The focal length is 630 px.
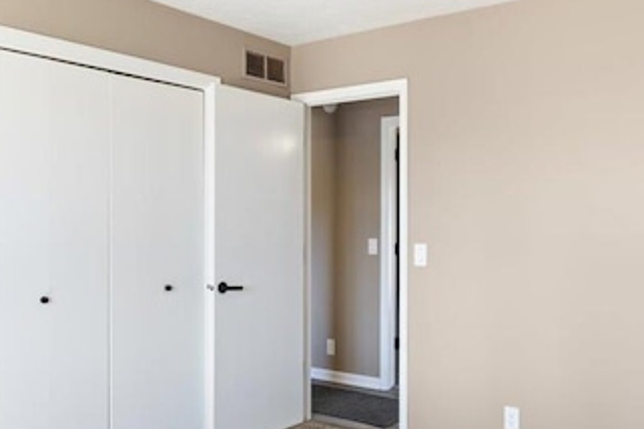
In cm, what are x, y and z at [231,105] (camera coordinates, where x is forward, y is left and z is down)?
(365, 50, -61)

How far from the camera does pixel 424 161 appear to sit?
3.56 metres

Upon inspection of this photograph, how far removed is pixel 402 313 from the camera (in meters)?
3.63

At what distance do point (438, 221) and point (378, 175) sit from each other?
5.06ft

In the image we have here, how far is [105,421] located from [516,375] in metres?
2.07

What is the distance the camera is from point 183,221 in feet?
11.5

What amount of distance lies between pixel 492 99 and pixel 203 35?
166 centimetres

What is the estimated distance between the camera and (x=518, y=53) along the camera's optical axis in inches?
127

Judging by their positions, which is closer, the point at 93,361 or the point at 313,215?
the point at 93,361

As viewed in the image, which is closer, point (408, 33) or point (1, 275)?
point (1, 275)

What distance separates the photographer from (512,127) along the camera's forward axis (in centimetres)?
324

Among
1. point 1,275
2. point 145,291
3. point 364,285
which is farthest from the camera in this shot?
point 364,285

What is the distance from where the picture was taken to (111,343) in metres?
3.19

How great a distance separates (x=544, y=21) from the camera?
10.3 ft

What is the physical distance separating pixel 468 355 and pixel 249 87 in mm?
2066

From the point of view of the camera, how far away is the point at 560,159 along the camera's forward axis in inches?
121

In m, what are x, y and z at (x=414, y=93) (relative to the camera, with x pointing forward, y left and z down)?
(3.61, -0.54, -0.69)

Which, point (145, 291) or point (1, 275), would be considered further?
point (145, 291)

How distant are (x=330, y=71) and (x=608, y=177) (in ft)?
6.07

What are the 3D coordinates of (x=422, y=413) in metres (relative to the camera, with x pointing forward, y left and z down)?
(3.54, -0.58, 1.14)

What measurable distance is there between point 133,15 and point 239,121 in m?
0.77

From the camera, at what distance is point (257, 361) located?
12.3ft

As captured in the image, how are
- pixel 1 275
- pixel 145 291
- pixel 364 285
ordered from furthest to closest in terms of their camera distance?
pixel 364 285 → pixel 145 291 → pixel 1 275
